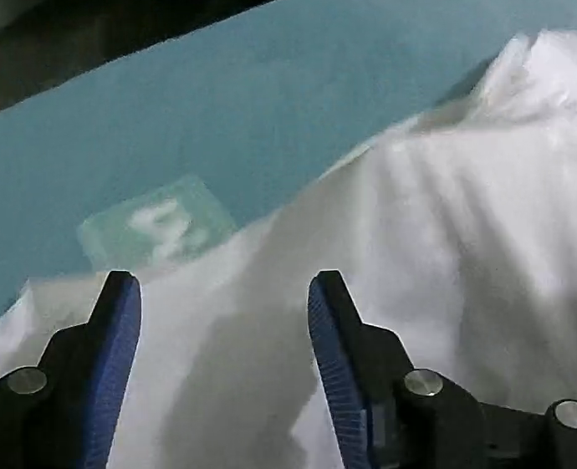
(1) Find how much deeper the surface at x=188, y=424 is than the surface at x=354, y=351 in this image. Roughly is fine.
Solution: 72 millimeters
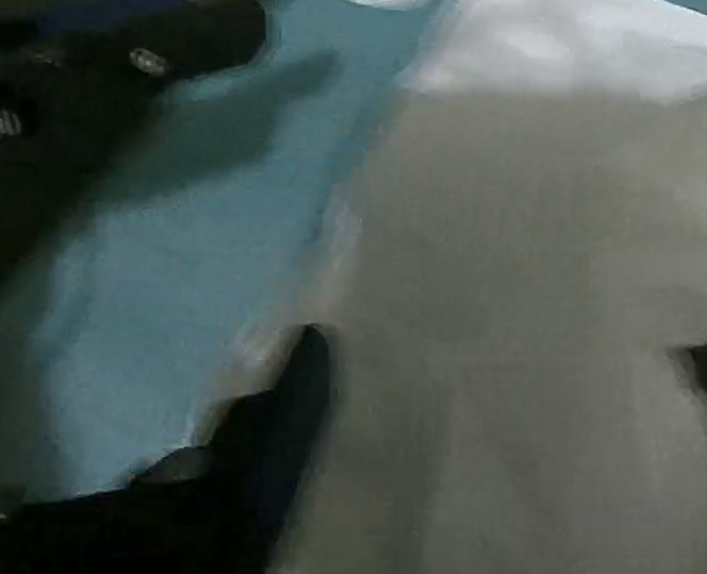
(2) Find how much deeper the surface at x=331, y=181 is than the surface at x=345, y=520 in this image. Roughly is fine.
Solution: 48 millimeters
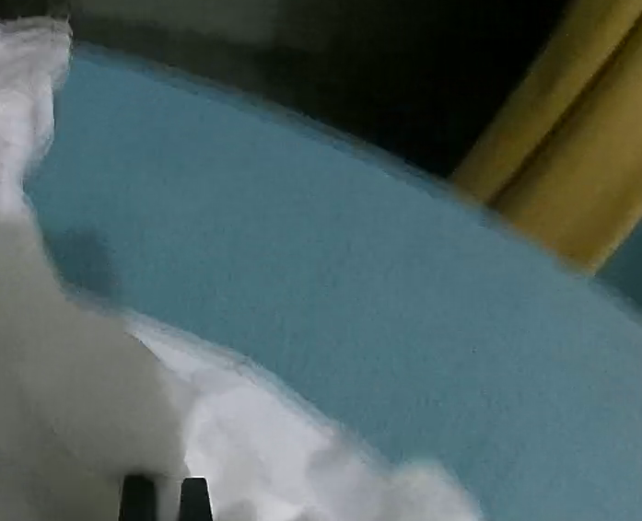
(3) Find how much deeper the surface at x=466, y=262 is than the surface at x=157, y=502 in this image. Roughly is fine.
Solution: 150 millimeters
